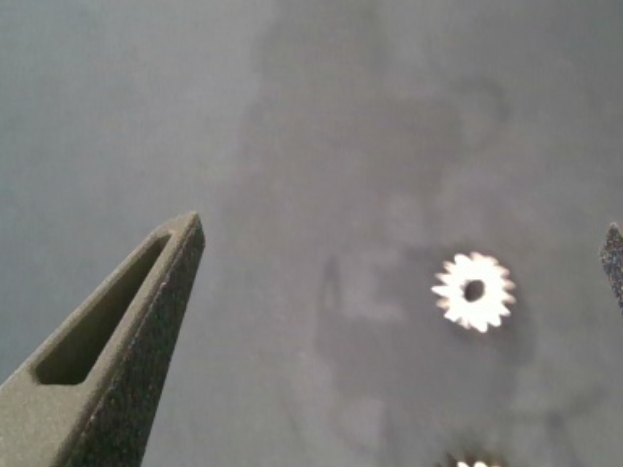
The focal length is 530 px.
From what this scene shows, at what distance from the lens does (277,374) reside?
0.331 metres

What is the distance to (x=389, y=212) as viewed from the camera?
0.319 metres

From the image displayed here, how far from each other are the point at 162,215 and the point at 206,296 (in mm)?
59

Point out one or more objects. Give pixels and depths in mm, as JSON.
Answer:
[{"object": "smaller gear", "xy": [474, 291], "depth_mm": 290}]

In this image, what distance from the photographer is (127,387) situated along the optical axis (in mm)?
84

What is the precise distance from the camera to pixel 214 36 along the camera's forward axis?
1.132ft

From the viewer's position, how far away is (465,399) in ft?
1.007

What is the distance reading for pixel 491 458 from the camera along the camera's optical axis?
30.3 cm

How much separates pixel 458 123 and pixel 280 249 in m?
0.134

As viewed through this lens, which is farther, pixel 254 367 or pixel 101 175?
pixel 101 175

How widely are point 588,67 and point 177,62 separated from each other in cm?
25.4

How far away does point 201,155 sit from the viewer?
344 millimetres

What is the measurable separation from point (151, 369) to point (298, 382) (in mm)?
243

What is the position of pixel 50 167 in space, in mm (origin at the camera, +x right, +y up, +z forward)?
(-171, 43, 364)

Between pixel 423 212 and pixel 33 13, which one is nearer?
pixel 423 212

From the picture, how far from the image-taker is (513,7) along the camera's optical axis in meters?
0.309

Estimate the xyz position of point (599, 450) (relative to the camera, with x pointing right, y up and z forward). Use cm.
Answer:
(17.0, -12.8, 29.0)

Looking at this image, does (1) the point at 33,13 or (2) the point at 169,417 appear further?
(1) the point at 33,13
